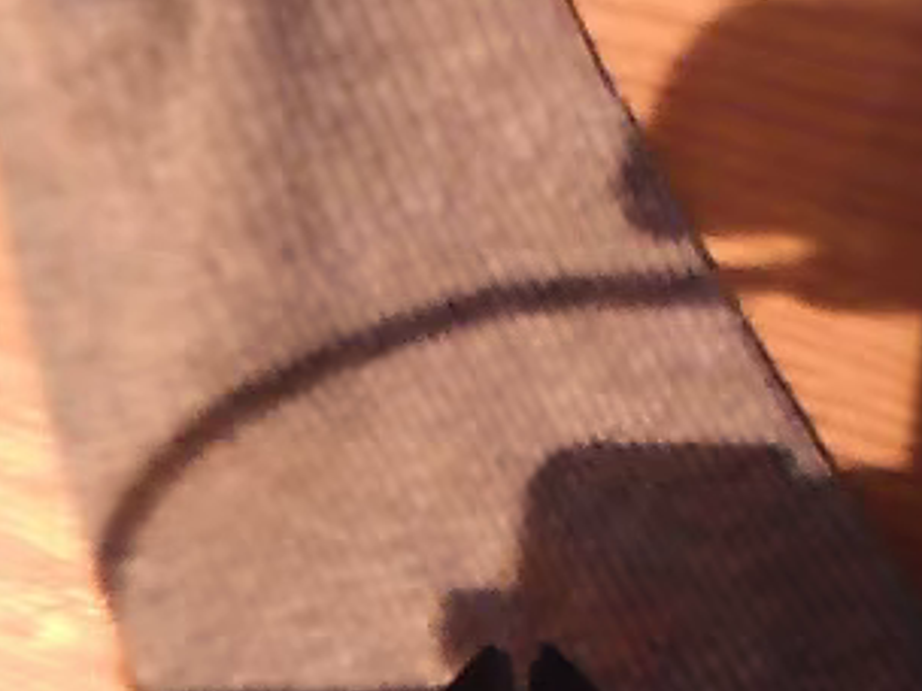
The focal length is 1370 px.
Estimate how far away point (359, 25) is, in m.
0.157
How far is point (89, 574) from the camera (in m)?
0.168
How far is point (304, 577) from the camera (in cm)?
16.1
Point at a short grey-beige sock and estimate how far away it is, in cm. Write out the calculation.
Position in the image: (398, 410)
Endpoints: (68, 467), (626, 160)
Span in the image = sqrt((626 - 68)^2 + (467 - 160)^2) = 637 px
True span: about 7.6 cm
Distance = focal length * true span / span in the image = 1370 * 7.6 / 637 = 16.3 cm
